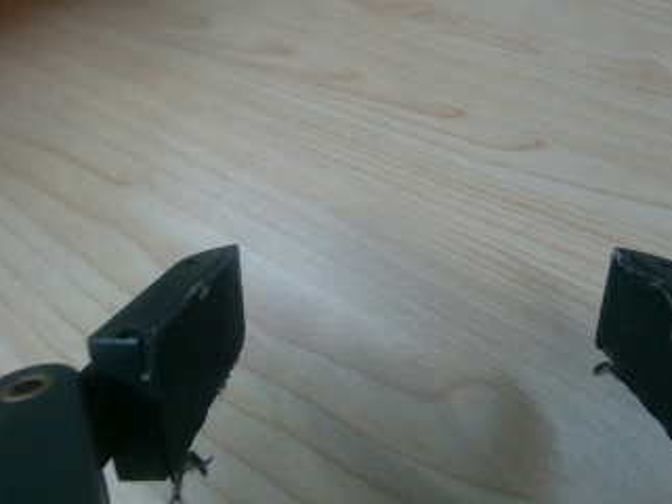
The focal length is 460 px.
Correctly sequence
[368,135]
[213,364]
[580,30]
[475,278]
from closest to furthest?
1. [213,364]
2. [475,278]
3. [368,135]
4. [580,30]

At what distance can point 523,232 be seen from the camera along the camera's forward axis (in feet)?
0.474

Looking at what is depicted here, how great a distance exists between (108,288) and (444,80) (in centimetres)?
14.9

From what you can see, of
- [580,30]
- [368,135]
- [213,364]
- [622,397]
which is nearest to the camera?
[213,364]

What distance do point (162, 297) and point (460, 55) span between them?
177 millimetres

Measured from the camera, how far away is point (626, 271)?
8.1 centimetres

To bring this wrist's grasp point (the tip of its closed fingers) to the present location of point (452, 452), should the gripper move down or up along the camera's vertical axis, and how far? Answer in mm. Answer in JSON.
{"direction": "down", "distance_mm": 43}

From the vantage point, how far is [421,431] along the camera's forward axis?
0.113m

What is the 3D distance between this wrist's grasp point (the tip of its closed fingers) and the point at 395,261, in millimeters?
30

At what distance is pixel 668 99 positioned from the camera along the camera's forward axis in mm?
177

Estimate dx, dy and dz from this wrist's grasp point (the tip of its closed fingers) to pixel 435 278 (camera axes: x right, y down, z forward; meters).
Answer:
(0.012, 0.002, 0.026)

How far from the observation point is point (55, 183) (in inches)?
6.59

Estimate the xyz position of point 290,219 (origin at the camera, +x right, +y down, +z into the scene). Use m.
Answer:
(-0.015, -0.011, 0.153)

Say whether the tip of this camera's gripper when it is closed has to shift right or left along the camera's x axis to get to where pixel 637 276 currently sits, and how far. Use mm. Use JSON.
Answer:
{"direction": "right", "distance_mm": 37}

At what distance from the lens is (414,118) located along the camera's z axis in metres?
0.178

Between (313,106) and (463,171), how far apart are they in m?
0.066

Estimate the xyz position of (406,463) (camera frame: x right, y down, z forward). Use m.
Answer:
(0.017, 0.051, 0.109)

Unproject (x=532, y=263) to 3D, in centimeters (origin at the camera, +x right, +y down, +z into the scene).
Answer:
(6.1, 0.4, 13.8)

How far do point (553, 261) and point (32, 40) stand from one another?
24.2 centimetres

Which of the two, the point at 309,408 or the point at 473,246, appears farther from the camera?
the point at 473,246

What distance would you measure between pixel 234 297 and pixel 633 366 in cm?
7.7

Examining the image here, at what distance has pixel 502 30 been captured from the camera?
21.0cm

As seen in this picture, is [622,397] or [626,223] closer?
[622,397]

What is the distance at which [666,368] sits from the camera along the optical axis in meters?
0.073

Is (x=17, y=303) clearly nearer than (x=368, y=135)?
Yes

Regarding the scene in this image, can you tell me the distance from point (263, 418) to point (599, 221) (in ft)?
0.399

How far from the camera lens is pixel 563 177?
0.514 ft
